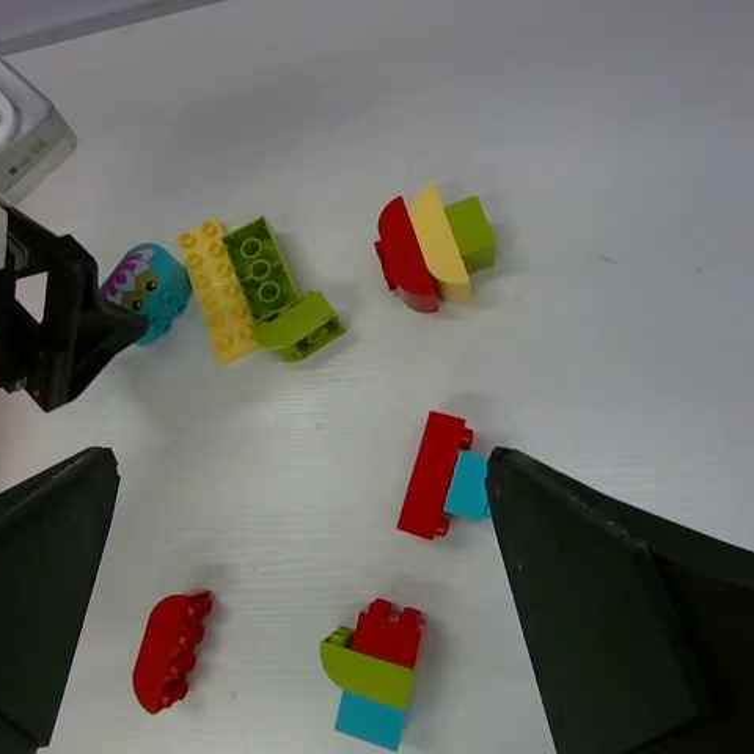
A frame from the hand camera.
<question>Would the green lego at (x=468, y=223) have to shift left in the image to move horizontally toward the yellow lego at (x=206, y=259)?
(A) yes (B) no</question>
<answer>A</answer>
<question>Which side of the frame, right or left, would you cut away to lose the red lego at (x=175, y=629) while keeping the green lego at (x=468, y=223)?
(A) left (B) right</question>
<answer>A</answer>
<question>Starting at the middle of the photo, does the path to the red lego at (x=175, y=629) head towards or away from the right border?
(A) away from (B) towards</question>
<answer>A</answer>
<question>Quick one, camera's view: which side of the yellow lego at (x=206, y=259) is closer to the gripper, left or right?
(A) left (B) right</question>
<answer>B</answer>
